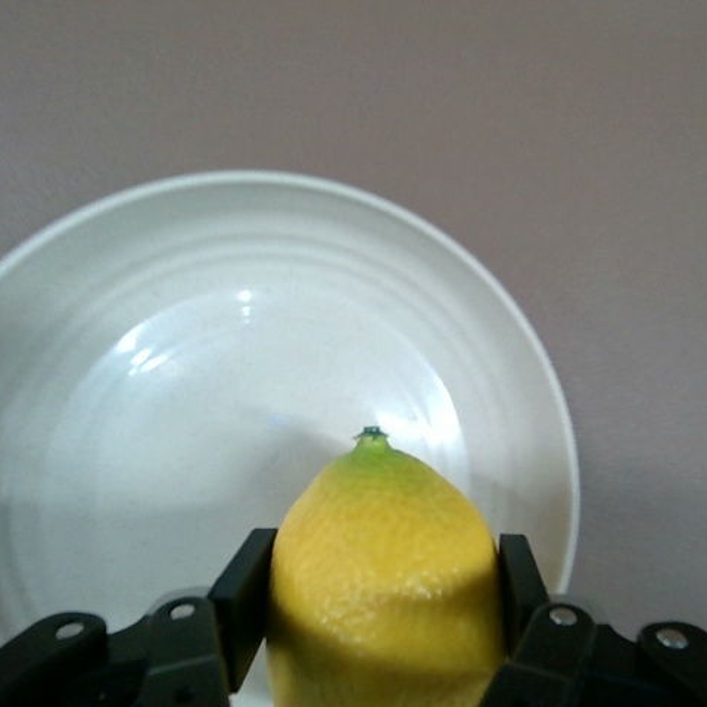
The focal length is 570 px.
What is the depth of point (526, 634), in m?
0.107
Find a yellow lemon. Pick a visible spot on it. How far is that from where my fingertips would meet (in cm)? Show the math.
Where the fingertips would meet: at (388, 575), depth ≈ 16.4 cm
Yellow lemon: at (385, 578), depth ≈ 12.8 cm
Forward = object depth - fingertip depth = 12.8 - 16.4 = -3.6 cm
Right of the fingertips ≈ 0.2 cm
Down from the fingertips ≈ -1.3 cm
Distance = √(forward² + right² + down²) = √((-3.6)² + 0.2² + (-1.3)²) = 3.8 cm
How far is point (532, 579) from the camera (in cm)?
13.2
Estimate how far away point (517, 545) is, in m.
0.149
